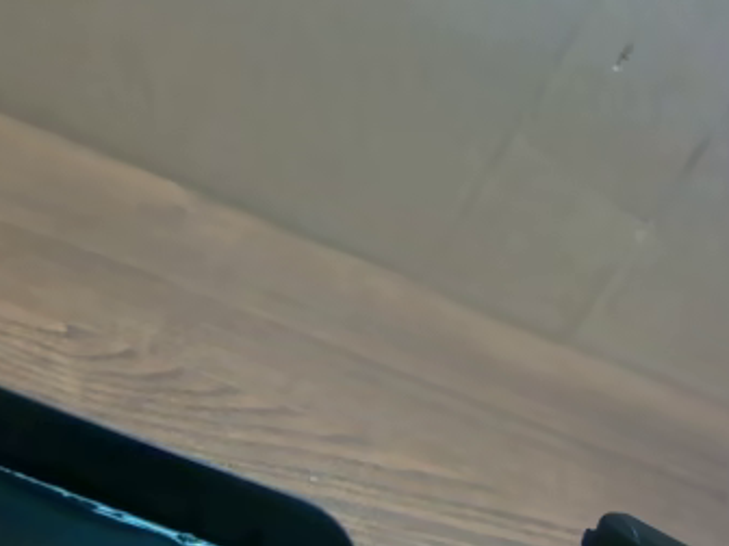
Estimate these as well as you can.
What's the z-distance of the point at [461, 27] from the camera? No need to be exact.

Around 57 cm.

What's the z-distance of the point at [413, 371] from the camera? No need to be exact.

Around 51 cm.

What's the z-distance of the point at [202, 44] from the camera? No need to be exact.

Around 56 cm.

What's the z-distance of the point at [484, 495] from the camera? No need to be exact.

Around 42 cm.

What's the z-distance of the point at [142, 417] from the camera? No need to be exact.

Around 34 cm.

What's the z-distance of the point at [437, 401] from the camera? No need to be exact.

Around 49 cm.

